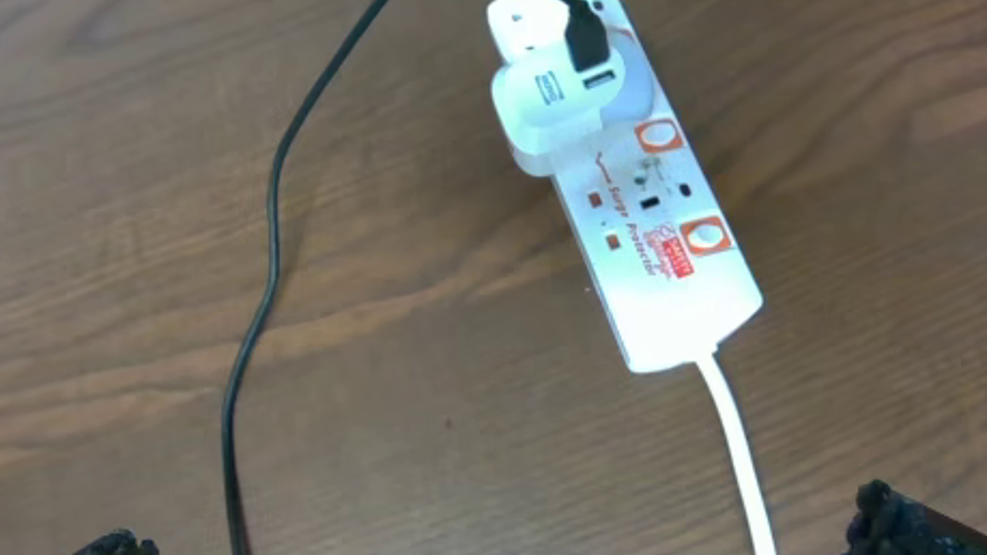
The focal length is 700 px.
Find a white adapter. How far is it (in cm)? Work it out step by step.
Position in the image: (592, 125)
Endpoints: (627, 362), (760, 297)
Size in pixels = √((760 - 627)² + (362 - 297)²) = 148 px
True size ≈ 6.5 cm
Depth = focal length × true size / size in pixels = 700 × 6.5 / 148 = 30.7 cm
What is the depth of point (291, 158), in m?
0.386
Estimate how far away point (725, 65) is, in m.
0.361
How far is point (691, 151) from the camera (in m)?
0.330
